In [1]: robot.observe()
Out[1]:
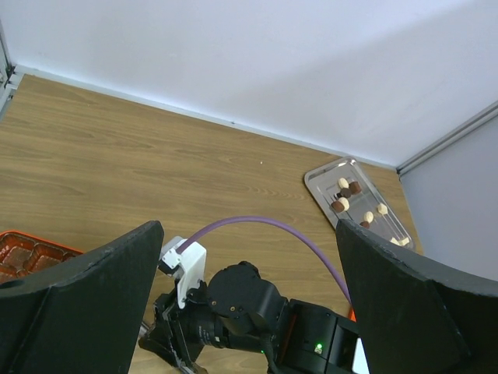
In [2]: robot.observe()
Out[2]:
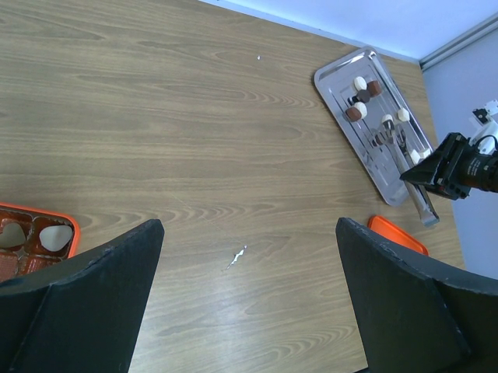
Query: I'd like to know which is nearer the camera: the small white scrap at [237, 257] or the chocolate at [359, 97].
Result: Going with the small white scrap.
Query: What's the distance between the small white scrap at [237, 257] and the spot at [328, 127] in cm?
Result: About 34.6 cm apart.
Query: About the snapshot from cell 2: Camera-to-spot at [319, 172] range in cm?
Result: 61.3 cm from the camera.
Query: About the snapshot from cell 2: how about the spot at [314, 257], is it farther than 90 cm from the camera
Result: No.
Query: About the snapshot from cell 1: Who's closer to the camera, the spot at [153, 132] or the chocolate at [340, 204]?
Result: The spot at [153, 132] sits closer.
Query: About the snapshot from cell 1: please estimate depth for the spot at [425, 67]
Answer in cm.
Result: The spot at [425, 67] sits about 73.5 cm away.
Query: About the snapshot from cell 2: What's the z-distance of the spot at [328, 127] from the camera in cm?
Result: It's about 65.2 cm away.
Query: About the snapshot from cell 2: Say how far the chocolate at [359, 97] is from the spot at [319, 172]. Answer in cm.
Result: I get 23.5 cm.
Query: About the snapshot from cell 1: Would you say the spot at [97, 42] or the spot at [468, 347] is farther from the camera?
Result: My answer is the spot at [97, 42].
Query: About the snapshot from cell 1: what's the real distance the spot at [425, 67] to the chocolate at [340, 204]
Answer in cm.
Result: ~40.0 cm
